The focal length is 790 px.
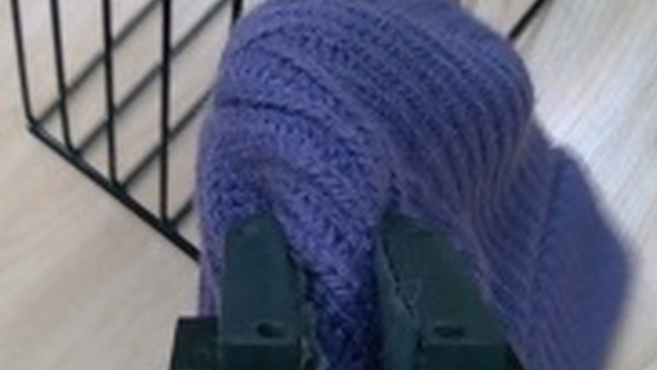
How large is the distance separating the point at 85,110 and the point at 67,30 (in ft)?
0.174

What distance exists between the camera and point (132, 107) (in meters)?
0.361

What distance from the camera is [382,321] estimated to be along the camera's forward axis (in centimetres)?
9.2

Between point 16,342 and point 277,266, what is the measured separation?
26.1 centimetres

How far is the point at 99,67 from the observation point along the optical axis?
0.377m

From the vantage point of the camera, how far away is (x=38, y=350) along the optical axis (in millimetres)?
310

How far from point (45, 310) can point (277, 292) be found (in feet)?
0.862

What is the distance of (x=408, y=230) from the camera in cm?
9.8

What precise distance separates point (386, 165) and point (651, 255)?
0.216 m

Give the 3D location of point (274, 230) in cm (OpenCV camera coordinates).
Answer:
(-0.7, 0.6, 9.9)

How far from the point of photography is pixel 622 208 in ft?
0.999

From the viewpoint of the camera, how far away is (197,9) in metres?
0.383

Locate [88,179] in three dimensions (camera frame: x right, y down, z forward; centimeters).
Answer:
(-10.8, -0.2, 34.6)

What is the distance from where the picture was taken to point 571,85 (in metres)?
0.334

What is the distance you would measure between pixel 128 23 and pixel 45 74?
0.158ft

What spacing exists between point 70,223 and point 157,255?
46 millimetres

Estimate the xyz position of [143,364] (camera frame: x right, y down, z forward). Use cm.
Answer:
(-7.3, 7.1, 30.0)

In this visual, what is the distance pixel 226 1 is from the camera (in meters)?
0.382
